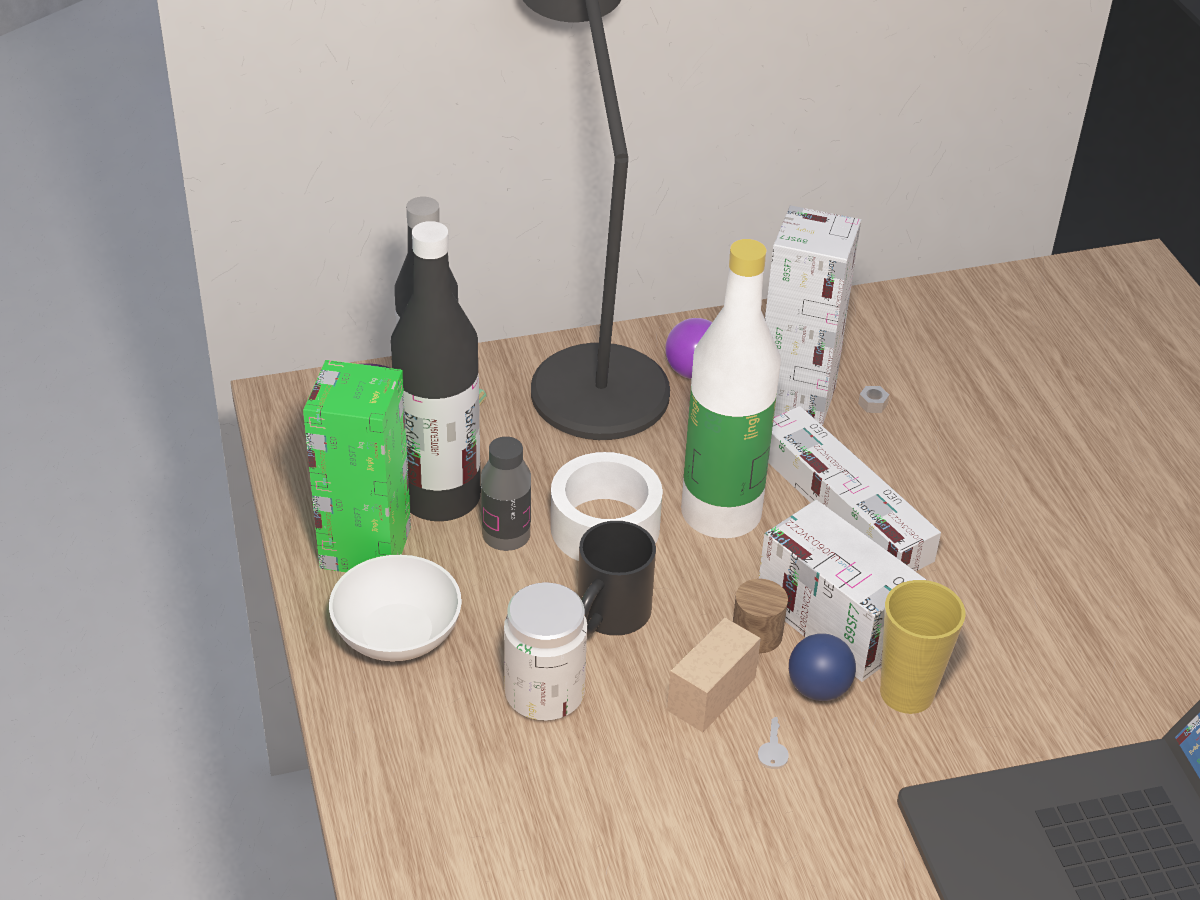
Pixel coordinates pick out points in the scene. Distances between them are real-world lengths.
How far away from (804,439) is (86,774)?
1.344 metres

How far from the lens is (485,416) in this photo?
5.975 ft

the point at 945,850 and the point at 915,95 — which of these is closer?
the point at 945,850

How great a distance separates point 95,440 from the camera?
3.125 m

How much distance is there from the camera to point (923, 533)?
166.2 centimetres

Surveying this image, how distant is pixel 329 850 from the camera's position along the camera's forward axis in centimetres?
144.0

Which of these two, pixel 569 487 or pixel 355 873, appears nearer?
pixel 355 873

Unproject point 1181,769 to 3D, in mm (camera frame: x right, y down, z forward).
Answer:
(475, 261, 1508)

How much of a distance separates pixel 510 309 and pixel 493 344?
27.5 cm

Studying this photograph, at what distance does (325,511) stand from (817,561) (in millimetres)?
428

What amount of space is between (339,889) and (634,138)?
38.19 inches

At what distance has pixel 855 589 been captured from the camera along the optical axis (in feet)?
5.073

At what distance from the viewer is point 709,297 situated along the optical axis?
2.246 m

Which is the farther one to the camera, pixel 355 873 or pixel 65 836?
pixel 65 836

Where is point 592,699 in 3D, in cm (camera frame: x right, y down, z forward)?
(-0.6, 21.1, 155.9)

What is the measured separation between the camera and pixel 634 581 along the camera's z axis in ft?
5.157

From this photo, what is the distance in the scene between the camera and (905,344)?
1.924m

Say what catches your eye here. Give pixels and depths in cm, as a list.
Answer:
- box [849, 488]: 170.3 cm
- bottle [732, 406]: 159.7 cm
